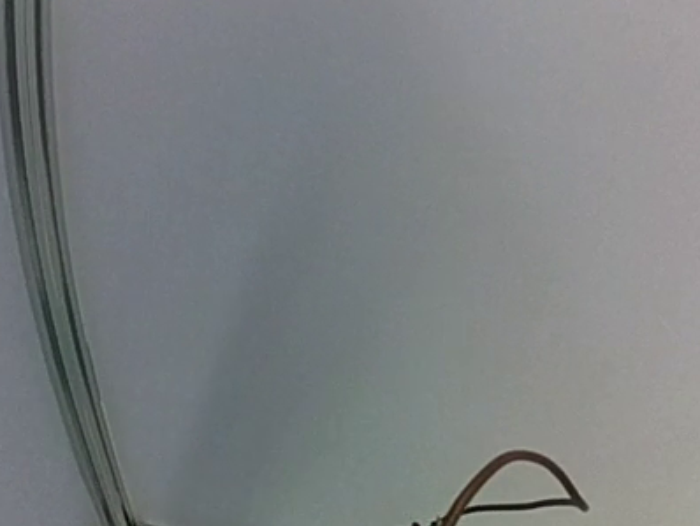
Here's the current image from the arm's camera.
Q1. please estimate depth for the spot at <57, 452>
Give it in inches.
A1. 20.0 in

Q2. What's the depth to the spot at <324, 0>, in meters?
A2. 0.341 m

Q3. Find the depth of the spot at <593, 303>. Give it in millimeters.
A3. 423 mm

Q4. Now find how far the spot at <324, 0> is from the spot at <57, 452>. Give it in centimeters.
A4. 46.4 cm

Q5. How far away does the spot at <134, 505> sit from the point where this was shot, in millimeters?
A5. 615 mm

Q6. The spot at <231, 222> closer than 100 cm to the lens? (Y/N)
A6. Y

